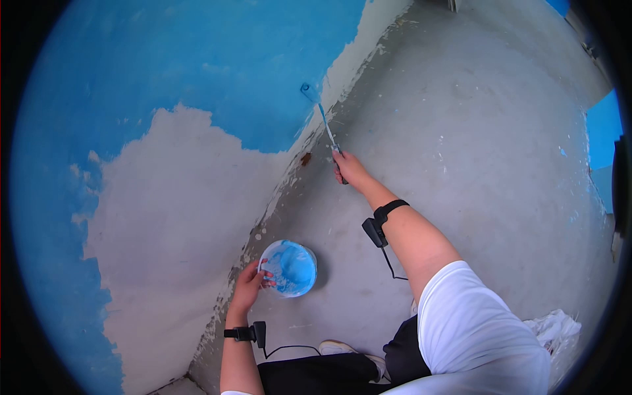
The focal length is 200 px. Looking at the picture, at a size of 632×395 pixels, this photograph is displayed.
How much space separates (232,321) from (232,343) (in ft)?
0.182

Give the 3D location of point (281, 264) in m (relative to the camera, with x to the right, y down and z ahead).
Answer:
(-0.132, 0.268, 0.665)

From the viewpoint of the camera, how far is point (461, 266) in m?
0.218

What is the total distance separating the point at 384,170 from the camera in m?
0.651

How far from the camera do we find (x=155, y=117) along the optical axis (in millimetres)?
232

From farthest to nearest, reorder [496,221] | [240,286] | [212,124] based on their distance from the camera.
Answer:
1. [496,221]
2. [240,286]
3. [212,124]

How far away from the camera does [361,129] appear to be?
69.7 centimetres

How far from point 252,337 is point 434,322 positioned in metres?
0.396

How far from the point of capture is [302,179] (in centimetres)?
73.8

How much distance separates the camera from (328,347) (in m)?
0.580

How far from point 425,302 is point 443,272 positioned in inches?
1.88

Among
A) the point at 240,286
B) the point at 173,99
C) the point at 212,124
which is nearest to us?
the point at 173,99

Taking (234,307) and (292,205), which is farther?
(292,205)

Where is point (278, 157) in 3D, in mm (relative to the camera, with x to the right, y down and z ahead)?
(-130, -98, 639)

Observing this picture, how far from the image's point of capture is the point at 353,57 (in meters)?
0.646

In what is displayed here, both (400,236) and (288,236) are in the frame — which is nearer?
(400,236)

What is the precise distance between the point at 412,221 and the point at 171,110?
444mm

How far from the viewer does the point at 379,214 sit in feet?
1.276

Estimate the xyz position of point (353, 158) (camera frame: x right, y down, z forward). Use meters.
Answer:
(0.088, -0.075, 0.517)

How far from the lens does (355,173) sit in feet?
1.555

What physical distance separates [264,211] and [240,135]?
0.372 m

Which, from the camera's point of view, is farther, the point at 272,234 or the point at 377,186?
the point at 272,234

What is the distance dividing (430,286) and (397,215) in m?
0.149
